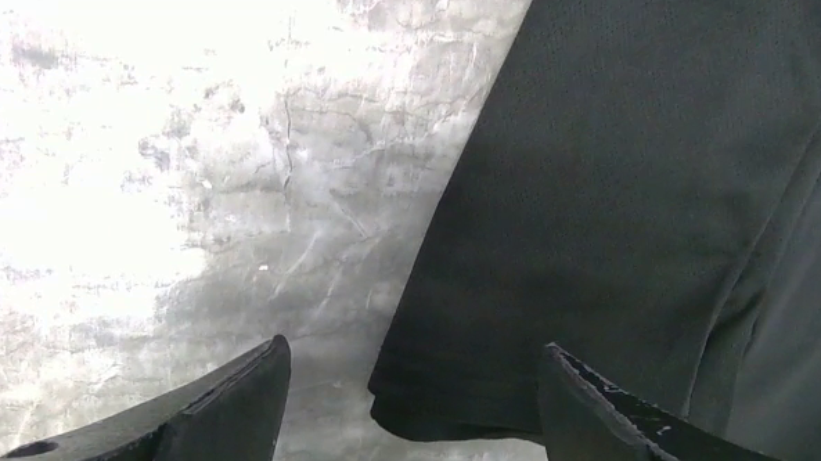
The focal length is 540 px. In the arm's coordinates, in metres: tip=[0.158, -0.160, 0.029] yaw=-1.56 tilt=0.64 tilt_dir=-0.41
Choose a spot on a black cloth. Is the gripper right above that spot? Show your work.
Black cloth: pixel (658, 204)
Spot straight below the gripper: (394, 328)
Gap right in the picture ≈ 0.087 m
Gap up in the picture ≈ 0.037 m
Picture right, in the arm's axes = (cos(yaw), sin(yaw)) = (cos(-1.56), sin(-1.56)) = (0.011, -1.000)
Picture up, in the arm's axes = (-sin(yaw), cos(yaw)) = (1.000, 0.011)
Move = gap right × picture right + gap up × picture up = 0.087 × (0.011, -1.000) + 0.037 × (1.000, 0.011) = (0.038, -0.087) m
New position = tip + move = (0.158, -0.160) + (0.038, -0.087) = (0.196, -0.247) m
Distance to move = √(0.038² + (-0.087)²) = 0.095 m
Lined up (within 0.02 m)? 0.095 ≥ 0.02, so no
